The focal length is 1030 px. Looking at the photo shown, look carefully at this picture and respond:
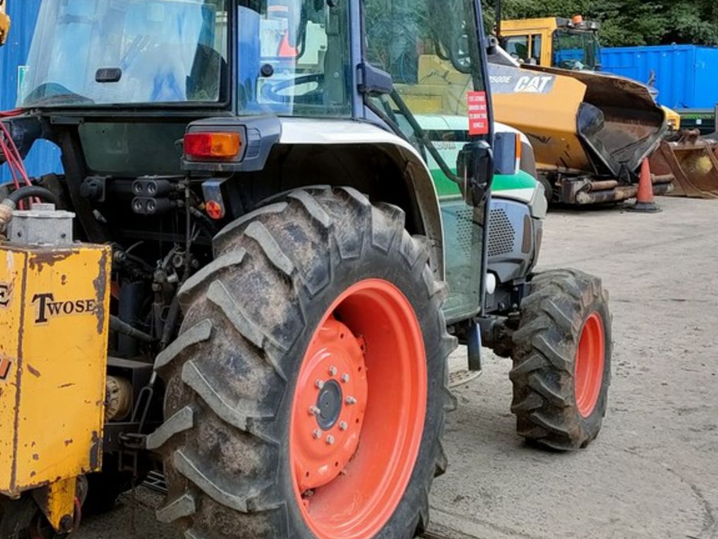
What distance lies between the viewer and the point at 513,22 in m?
18.0

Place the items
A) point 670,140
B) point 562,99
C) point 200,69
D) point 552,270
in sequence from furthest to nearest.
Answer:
point 670,140 → point 562,99 → point 552,270 → point 200,69

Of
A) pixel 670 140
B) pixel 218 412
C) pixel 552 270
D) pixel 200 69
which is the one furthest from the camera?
pixel 670 140

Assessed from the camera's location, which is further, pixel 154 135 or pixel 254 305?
pixel 154 135

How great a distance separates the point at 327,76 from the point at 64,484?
1.63 meters

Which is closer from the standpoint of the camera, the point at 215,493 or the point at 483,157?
the point at 215,493

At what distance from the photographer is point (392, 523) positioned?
344cm

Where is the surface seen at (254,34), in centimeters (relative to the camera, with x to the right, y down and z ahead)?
(-34, -76, 327)

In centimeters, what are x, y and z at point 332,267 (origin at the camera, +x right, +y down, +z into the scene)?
(-8, -1, 304)

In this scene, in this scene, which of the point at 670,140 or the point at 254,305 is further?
the point at 670,140

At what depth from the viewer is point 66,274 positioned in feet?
8.61

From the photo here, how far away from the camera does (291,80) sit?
3.41 meters

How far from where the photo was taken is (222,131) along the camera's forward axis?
2.91m

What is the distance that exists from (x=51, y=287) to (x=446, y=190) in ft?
6.67

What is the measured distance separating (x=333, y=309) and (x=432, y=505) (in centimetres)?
137

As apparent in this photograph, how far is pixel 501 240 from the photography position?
483 cm

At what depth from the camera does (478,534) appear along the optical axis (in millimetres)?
4073

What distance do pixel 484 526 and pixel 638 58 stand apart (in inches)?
790

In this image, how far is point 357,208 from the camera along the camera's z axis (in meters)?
3.23

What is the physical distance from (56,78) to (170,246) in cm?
74

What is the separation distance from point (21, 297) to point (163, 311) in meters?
0.88

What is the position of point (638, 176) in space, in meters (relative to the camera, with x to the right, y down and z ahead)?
(4.22, -1.44, 16.35)

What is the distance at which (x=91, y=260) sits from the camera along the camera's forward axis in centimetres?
270
